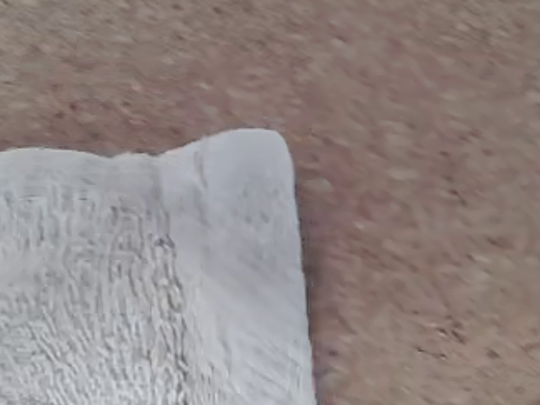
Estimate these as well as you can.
1. Tell me how far it is between pixel <65, 17> and pixel <107, 372>. In millimetres, please.
54 millimetres
2. Quick one: depth of pixel <65, 17> (millimetres)?
135 millimetres
3. Give me the range from the camera to pixel <107, 372>. In millimetres, please.
127 millimetres
4. From this vantage point, how far off is pixel <335, 104> (millimetres)?
132 millimetres
5. How far back from the lens is pixel <479, 164> (millimetres)?
130 millimetres
6. Estimate the camera's range to pixel <142, 370>. In millimetres, please.
127 millimetres
